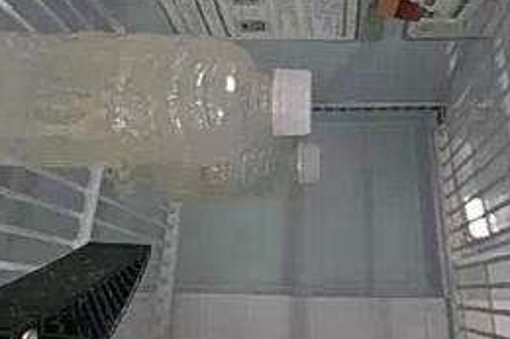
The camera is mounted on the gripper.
required jaw opening for the white cap @ <293, 79> = 0.7 inches.
estimated depth of the white cap @ <293, 79> = 7.5 inches.
real length of the white cap @ <293, 79> = 1.1 inches.
